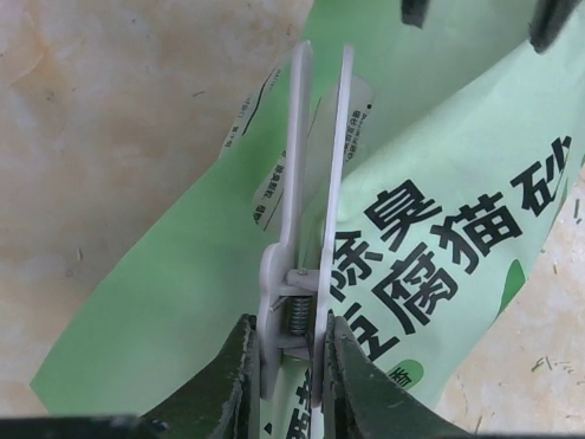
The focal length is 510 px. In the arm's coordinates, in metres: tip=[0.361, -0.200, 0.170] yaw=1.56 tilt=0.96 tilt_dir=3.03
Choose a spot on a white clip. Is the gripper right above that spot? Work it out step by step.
White clip: at (285, 281)
Where the gripper would land: (295, 330)
Gap right in the image: about -0.004 m
Gap up in the image: about 0.014 m
Image right, in the arm's axes = (cos(yaw), sin(yaw)) = (cos(1.56), sin(1.56)) = (0.011, 1.000)
Image up, in the arm's axes = (-sin(yaw), cos(yaw)) = (-1.000, 0.011)
Move = gap right * image right + gap up * image up = -0.004 * (0.011, 1.000) + 0.014 * (-1.000, 0.011) = (-0.014, -0.004) m
Goal = tip + move = (0.361, -0.200) + (-0.014, -0.004) = (0.347, -0.204) m
Length of the move = sqrt((-0.014)^2 + (-0.004)^2) = 0.015 m
Lined up (within 0.02 m)? 0.015 < 0.02, so yes
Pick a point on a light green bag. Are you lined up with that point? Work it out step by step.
Light green bag: at (476, 116)
Where the gripper would land: (295, 330)
Gap right in the image: about 0.063 m
Gap up in the image: about 0.071 m
Image right, in the arm's axes = (cos(yaw), sin(yaw)) = (cos(1.56), sin(1.56)) = (0.011, 1.000)
Image up, in the arm's axes = (-sin(yaw), cos(yaw)) = (-1.000, 0.011)
Move = gap right * image right + gap up * image up = 0.063 * (0.011, 1.000) + 0.071 * (-1.000, 0.011) = (-0.070, 0.064) m
Goal = tip + move = (0.361, -0.200) + (-0.070, 0.064) = (0.291, -0.136) m
Length of the move = sqrt((-0.070)^2 + 0.064^2) = 0.095 m
Lined up (within 0.02 m)? 0.095 >= 0.02, so no
